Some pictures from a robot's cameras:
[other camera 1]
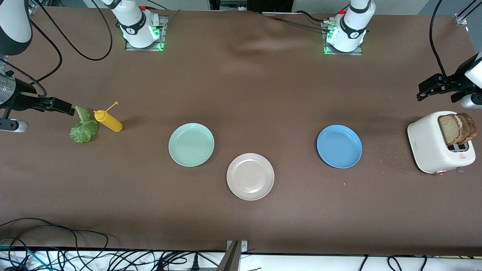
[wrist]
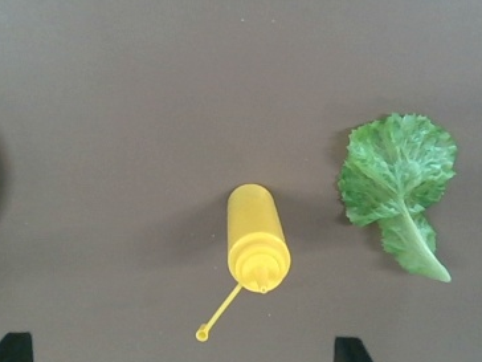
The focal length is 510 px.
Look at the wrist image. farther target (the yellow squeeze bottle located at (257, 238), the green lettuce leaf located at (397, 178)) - the green lettuce leaf
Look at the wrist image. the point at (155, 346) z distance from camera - 57.4cm
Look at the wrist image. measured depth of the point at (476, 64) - 49.1cm
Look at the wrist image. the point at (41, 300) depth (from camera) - 55.5cm
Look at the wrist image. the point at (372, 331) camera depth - 57.5cm
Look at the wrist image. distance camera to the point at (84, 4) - 46.6cm
